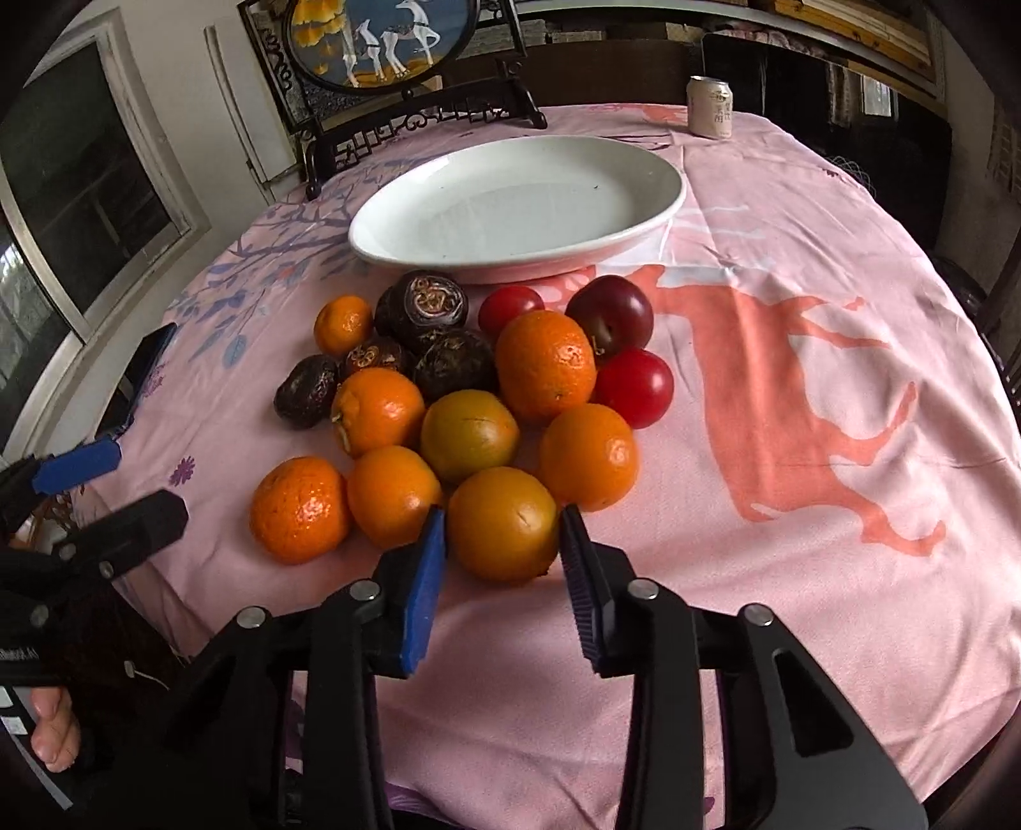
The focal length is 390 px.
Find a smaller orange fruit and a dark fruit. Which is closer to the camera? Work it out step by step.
Smaller orange fruit: at (586, 451), depth ≈ 12.1 cm
Dark fruit: at (303, 399), depth ≈ 17.9 cm
Comparison: 12.1 < 17.9
Closer: smaller orange fruit
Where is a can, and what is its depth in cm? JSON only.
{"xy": [710, 119], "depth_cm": 35.3}
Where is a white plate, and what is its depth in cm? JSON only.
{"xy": [515, 209], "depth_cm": 28.0}
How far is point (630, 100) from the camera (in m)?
0.848
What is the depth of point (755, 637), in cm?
5.7
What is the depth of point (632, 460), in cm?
12.2
